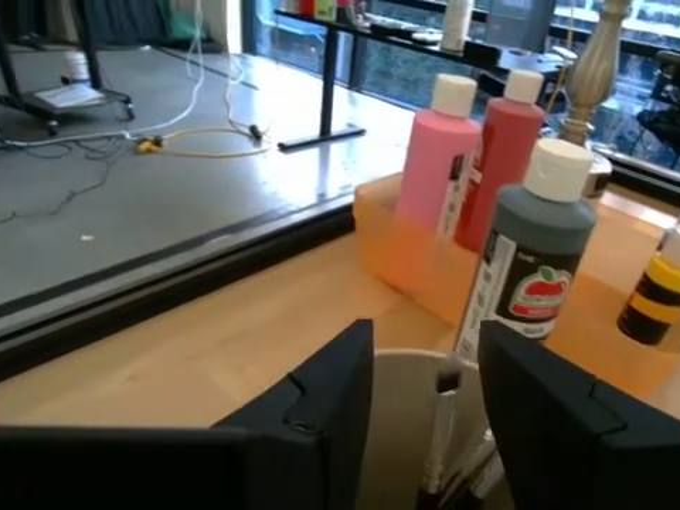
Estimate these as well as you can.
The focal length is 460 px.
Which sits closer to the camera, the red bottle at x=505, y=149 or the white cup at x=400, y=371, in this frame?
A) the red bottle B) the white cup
B) the white cup
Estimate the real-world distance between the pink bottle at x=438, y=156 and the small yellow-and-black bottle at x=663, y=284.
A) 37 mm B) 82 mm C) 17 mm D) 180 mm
D) 180 mm
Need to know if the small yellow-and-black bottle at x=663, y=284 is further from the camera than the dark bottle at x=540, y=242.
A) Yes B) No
A) Yes
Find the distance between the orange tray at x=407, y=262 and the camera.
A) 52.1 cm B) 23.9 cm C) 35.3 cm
C) 35.3 cm
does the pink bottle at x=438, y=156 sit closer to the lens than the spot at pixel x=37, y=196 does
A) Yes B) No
A) Yes
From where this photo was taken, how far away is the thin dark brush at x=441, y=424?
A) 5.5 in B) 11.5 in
A) 5.5 in
